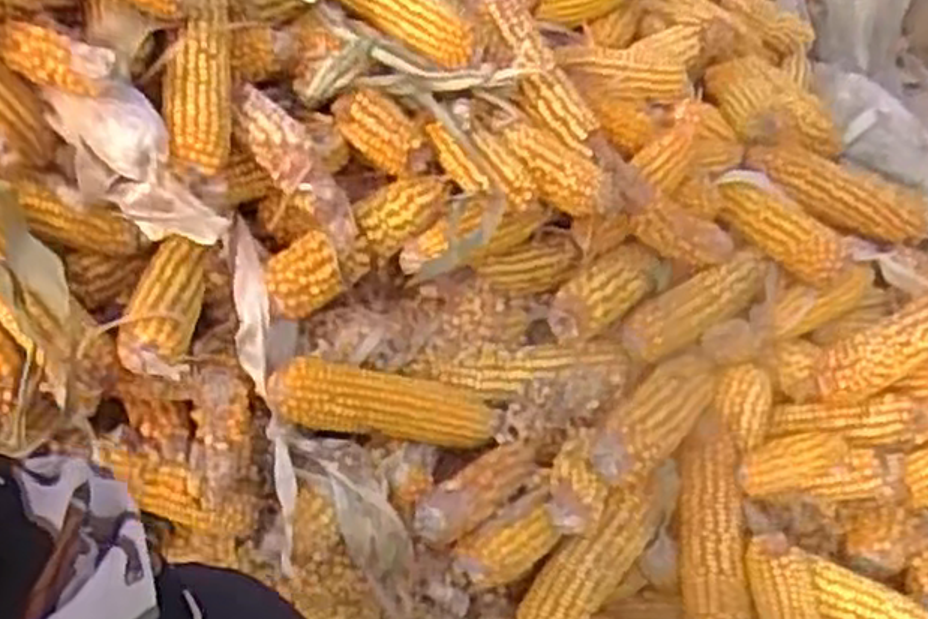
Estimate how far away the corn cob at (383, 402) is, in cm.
81.4
